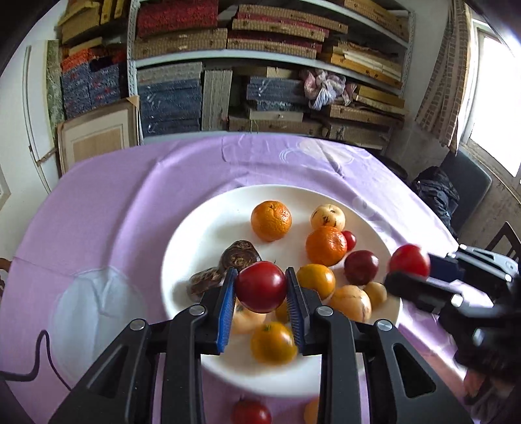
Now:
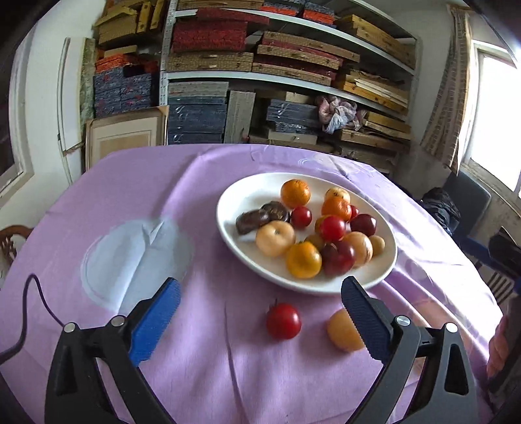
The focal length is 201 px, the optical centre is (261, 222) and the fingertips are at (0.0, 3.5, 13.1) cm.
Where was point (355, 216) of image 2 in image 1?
[351, 249]
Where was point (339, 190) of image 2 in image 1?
[331, 211]
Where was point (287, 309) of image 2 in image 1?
[253, 408]
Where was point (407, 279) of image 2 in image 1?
[409, 331]
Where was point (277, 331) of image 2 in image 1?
out of view
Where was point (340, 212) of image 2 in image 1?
[330, 251]
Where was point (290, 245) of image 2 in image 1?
[256, 326]
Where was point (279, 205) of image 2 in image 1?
[247, 248]
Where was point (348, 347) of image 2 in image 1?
out of view
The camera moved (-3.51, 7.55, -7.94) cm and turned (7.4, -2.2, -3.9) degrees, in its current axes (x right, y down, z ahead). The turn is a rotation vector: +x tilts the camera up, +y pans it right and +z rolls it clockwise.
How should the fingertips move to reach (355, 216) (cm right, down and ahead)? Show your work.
In image 1: (351, 249)
Lens distortion: small
Corrected for the turn = (351, 249) rotated by (-7.4, 2.2, 3.9) degrees = (360, 284)
Parallax in y = 284 - 216 = 68 px
Pixels from centre = 284 - 222 = 62 px
Depth = (focal length * move down - pixels from centre * move ahead) / parallax = (201 * 7.55 - 62 * (-7.94)) / 68 = (1517.55 - (-492.28)) / 68 = 2009.83 / 68 = 29.6 cm
Right of the camera ~ 14.9 cm
Down from the camera ~ -1.0 cm
From the fingertips = (right, down, depth) - fingertips = (14.9, -1.0, 29.6) - (0.0, 3.5, 13.1) = (14.9, -4.5, 16.5) cm
Would closing now pinch that exact spot? no
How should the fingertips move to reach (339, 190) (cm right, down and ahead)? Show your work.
In image 1: (331, 211)
Lens distortion: small
Corrected for the turn = (331, 211) rotated by (-7.4, 2.2, 3.9) degrees = (340, 242)
Parallax in y = 242 - 190 = 52 px
Pixels from centre = 242 - 222 = 20 px
Depth = (focal length * move down - pixels from centre * move ahead) / parallax = (201 * 7.55 - 20 * (-7.94)) / 52 = (1517.55 - (-158.8)) / 52 = 1676.35 / 52 = 32.2 cm
Right of the camera ~ 13.3 cm
Down from the camera ~ -5.4 cm
From the fingertips = (right, down, depth) - fingertips = (13.3, -5.4, 32.2) - (0.0, 3.5, 13.1) = (13.3, -8.9, 19.1) cm
Would closing now pinch that exact spot? no
